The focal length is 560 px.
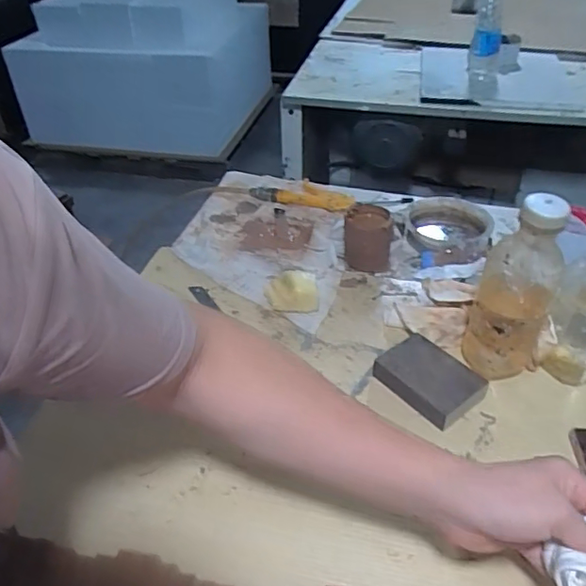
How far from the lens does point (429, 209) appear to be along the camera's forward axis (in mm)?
887

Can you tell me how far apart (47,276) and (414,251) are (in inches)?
25.31

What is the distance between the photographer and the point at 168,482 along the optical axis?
0.524 m

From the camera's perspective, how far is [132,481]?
1.714 ft

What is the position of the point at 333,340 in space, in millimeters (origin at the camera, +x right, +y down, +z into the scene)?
(48, 57, 669)

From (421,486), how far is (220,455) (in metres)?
0.235

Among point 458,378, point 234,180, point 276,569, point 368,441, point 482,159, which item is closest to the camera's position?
point 368,441

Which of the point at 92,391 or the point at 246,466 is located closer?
the point at 92,391

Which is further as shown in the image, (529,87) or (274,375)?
(529,87)

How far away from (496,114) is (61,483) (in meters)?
1.141

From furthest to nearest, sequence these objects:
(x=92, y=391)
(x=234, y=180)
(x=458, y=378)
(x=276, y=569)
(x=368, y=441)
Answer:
(x=234, y=180) → (x=458, y=378) → (x=276, y=569) → (x=368, y=441) → (x=92, y=391)

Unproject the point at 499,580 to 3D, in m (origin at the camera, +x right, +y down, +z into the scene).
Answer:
(0.166, 0.232, 0.448)

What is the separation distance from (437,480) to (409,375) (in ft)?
0.714

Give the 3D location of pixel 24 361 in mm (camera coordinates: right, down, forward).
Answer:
(-129, 33, 269)

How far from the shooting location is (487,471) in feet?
1.237

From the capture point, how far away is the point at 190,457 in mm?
547

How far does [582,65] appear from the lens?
1387 millimetres

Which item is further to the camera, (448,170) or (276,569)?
(448,170)

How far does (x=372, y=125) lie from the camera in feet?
4.447

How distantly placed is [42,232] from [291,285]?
1.470 ft

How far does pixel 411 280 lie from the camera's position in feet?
2.486

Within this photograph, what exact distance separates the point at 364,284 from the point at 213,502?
1.187ft

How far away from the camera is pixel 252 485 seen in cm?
52.1
